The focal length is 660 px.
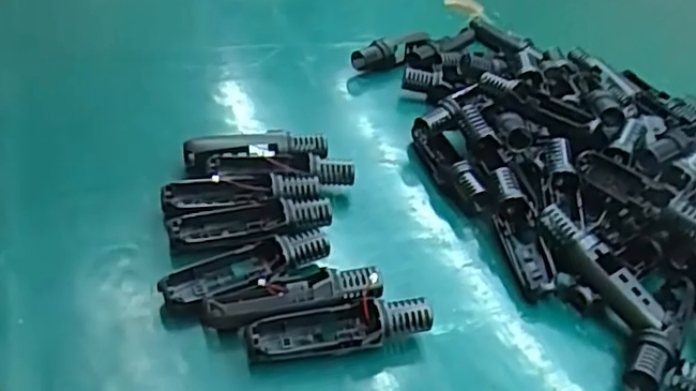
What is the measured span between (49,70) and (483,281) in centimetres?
122.9

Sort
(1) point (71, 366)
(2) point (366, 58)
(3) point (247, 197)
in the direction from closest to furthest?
(1) point (71, 366)
(3) point (247, 197)
(2) point (366, 58)

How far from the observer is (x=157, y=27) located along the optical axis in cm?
134.4

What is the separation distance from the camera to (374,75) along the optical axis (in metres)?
0.753

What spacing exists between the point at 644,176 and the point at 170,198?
1.253ft

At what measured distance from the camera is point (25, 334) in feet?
1.360

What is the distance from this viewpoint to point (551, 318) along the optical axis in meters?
0.495

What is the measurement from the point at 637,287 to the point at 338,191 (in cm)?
24.5

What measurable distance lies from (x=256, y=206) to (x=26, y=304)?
0.567 ft

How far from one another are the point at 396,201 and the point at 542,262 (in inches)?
5.04

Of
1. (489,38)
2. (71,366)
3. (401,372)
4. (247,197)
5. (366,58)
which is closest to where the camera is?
(71,366)

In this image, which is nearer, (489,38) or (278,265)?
(278,265)

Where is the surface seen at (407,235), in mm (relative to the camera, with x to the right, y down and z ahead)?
(48, 32, 539)

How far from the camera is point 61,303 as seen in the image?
439 mm

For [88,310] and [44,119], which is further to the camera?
[44,119]

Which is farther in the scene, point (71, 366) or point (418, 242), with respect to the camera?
point (418, 242)

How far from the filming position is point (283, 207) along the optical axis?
50.4cm

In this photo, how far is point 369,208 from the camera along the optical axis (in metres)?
0.564

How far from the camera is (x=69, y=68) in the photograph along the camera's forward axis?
1.433 metres

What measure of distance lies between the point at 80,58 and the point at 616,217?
3.930 ft

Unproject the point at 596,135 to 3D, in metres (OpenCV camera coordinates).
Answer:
(0.226, -0.054, 0.605)

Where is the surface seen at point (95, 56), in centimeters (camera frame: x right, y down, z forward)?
(-53.2, -29.4, 139.7)

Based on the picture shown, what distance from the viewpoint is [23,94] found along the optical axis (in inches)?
57.77
